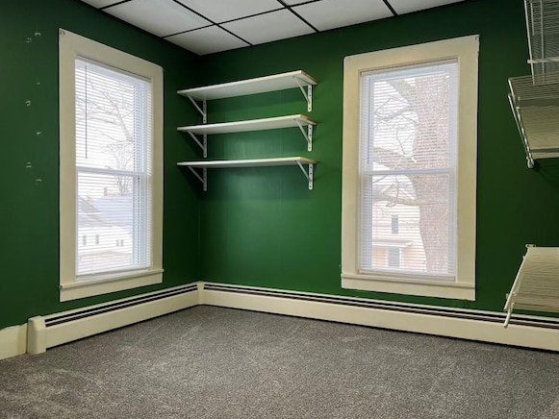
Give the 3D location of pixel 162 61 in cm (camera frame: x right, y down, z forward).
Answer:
(-114, -144, 437)

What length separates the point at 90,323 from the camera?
3551 mm

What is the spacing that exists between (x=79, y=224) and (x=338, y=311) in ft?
7.69

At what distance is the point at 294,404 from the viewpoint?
238 centimetres

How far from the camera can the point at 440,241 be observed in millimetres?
3765

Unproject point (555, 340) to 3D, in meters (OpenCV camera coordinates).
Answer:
(1.99, 0.95, 3.29)

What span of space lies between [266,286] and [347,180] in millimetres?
1342

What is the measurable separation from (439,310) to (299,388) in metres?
1.66

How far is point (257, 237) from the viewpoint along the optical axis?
4587mm

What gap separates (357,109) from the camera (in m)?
4.08

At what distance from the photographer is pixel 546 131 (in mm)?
2248

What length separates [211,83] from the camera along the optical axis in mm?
4856

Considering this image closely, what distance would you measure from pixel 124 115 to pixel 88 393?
2.42 m

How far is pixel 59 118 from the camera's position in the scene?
336 centimetres

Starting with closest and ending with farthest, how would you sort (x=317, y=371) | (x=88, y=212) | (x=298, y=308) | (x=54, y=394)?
(x=54, y=394)
(x=317, y=371)
(x=88, y=212)
(x=298, y=308)

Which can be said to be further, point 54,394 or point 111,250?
point 111,250

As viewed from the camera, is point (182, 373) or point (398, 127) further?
point (398, 127)

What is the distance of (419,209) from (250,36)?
2.28 meters

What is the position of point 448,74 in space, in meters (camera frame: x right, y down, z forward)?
(1.39, -1.11, 3.74)

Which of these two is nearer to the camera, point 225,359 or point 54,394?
point 54,394

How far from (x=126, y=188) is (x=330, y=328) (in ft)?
7.17

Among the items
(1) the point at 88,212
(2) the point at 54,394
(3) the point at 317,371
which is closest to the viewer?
(2) the point at 54,394

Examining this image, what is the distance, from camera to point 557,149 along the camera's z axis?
207cm
